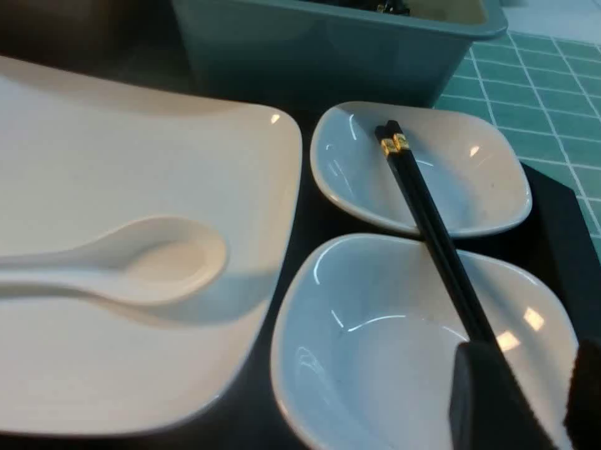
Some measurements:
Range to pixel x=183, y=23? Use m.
0.358 m
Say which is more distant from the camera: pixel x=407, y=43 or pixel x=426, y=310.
Pixel x=407, y=43
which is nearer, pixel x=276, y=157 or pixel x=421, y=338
Pixel x=421, y=338
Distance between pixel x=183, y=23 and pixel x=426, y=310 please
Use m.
0.228 m
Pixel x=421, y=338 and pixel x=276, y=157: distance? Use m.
0.152 m
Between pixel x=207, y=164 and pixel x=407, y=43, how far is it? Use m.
0.144 m
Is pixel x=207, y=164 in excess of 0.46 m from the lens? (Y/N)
N
